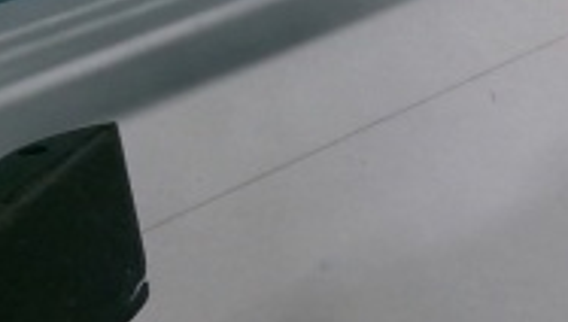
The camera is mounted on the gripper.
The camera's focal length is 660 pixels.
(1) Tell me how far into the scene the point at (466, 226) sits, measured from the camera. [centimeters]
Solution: About 14.0cm.
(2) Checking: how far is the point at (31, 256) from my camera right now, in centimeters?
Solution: About 7.3cm.
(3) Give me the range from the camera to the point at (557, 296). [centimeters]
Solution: About 13.1cm.
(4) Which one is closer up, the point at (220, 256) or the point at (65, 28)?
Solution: The point at (220, 256).
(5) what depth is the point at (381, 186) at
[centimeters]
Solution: About 14.6cm.
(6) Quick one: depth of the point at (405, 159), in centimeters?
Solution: About 14.9cm.
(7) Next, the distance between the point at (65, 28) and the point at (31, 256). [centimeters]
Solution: About 10.6cm.
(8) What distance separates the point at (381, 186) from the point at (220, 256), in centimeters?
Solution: About 3.7cm.
